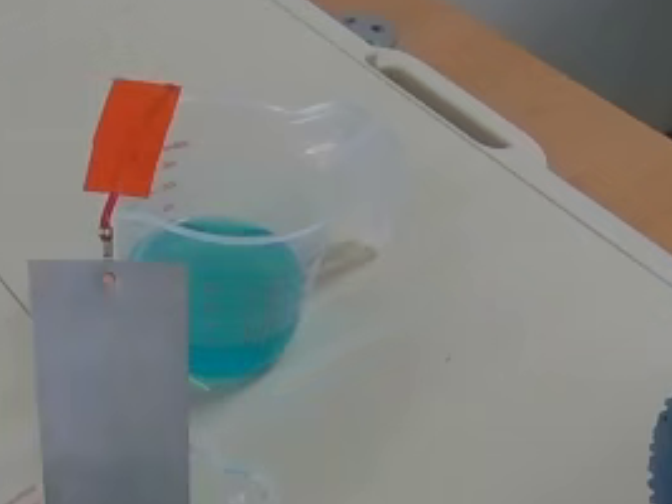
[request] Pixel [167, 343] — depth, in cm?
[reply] 17.9
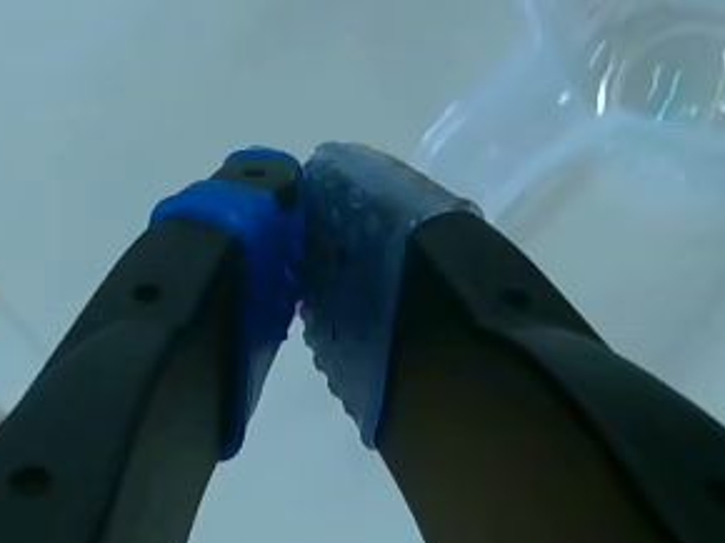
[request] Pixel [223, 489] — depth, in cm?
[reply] 29.3
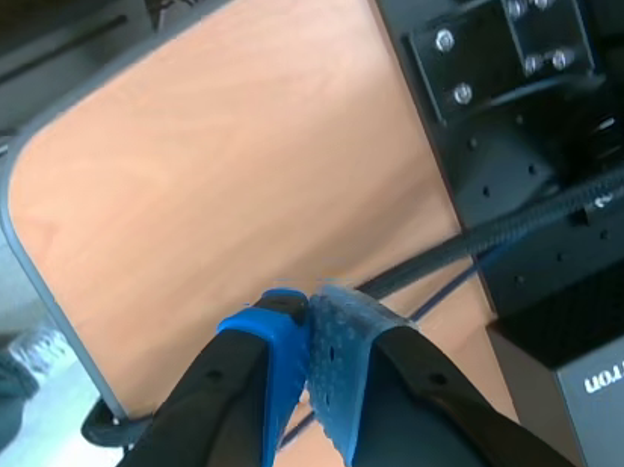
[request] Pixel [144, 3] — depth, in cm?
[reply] 51.6
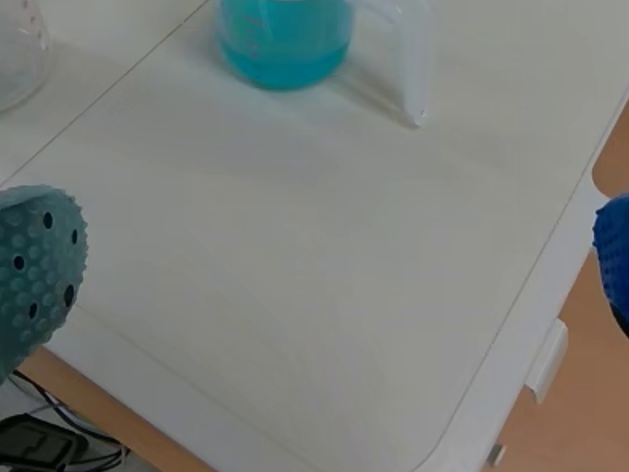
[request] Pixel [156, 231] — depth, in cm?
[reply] 34.5
